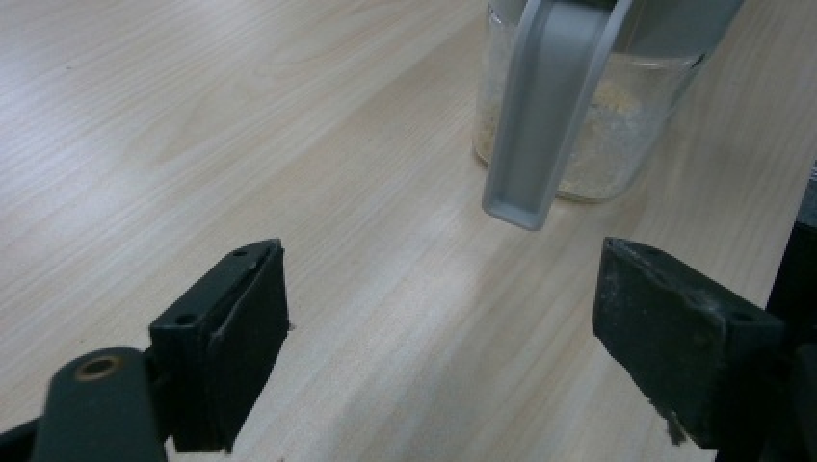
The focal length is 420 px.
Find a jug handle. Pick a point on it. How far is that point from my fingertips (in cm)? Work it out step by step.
Where the fingertips would meet: at (444, 259), depth ≈ 11.4 cm
Jug handle: at (569, 27), depth ≈ 10.3 cm
Forward = object depth - fingertip depth = 10.3 - 11.4 = -1.1 cm
Right of the fingertips ≈ 3.0 cm
Down from the fingertips ≈ -5.8 cm
Distance = √(forward² + right² + down²) = √((-1.1)² + 3.0² + (-5.8)²) = 6.6 cm
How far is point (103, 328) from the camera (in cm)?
15.1
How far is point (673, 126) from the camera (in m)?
0.203
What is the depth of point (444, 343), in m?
0.144
